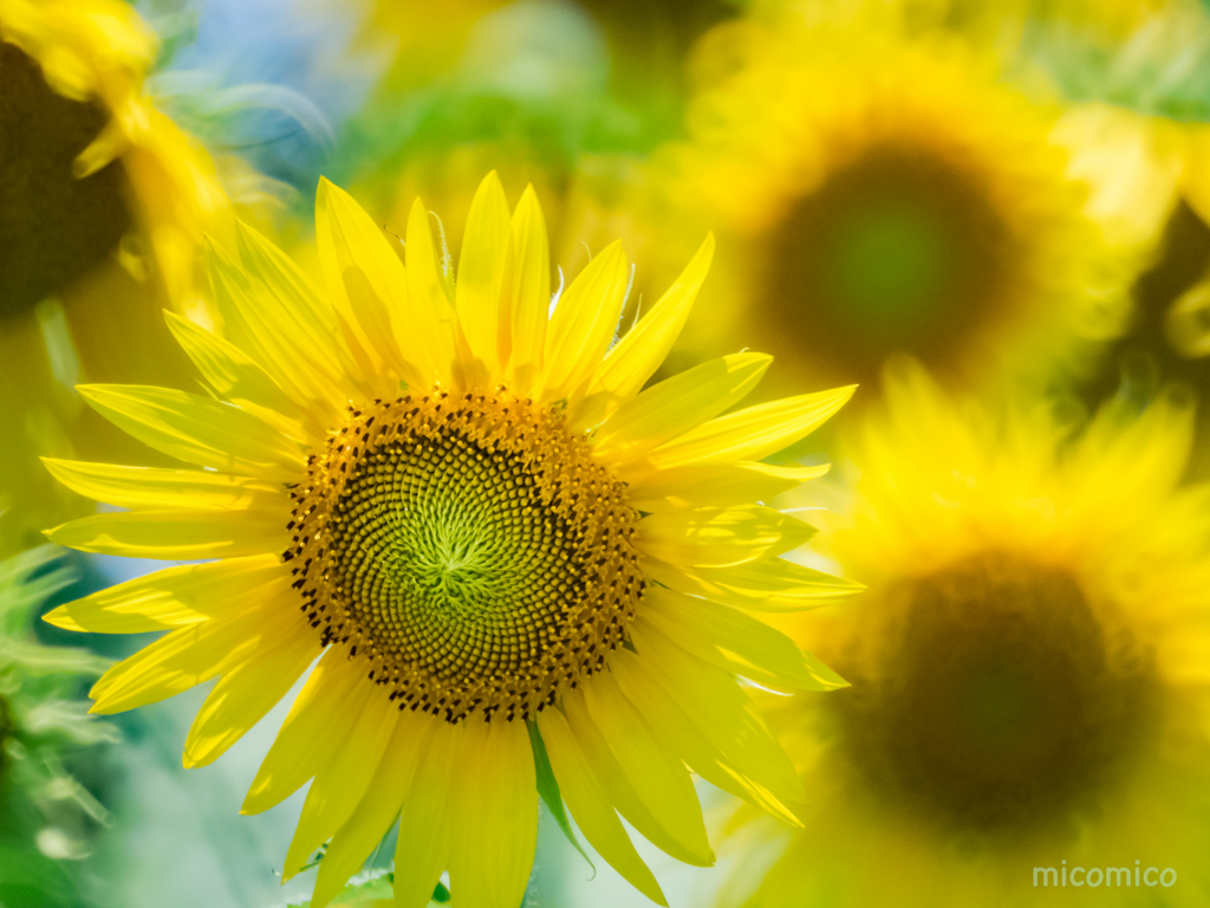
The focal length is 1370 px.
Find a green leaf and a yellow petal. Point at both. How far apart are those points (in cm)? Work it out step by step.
Green leaf: at (552, 789), depth ≈ 34.3 cm
Yellow petal: at (173, 596), depth ≈ 32.6 cm
Gap in the image plane ≈ 10.3 cm
Depth gap = 34.3 - 32.6 = 1.7 cm
Straight-line distance = sqrt(gap in the image plane^2 + depth gap^2) = sqrt(10.3^2 + 1.7^2) = 10.4 cm
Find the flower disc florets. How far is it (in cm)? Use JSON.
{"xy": [464, 552], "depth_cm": 31.5}
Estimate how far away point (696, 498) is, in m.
0.312
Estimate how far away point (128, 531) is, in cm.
31.8
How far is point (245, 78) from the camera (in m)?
0.373
